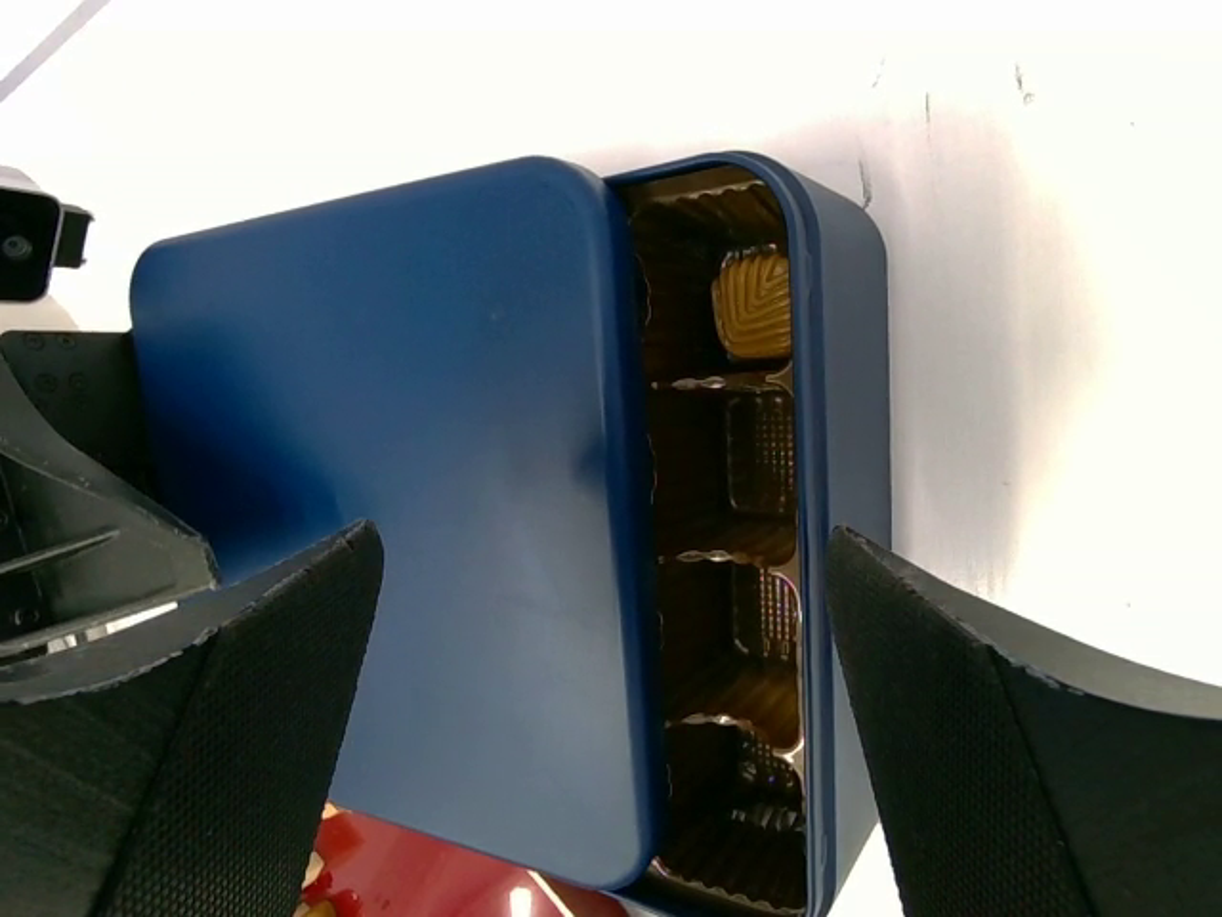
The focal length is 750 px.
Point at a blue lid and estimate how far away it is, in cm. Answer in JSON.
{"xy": [409, 358], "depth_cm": 19.0}
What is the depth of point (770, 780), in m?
0.21
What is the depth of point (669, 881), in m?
0.19
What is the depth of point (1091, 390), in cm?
17.3
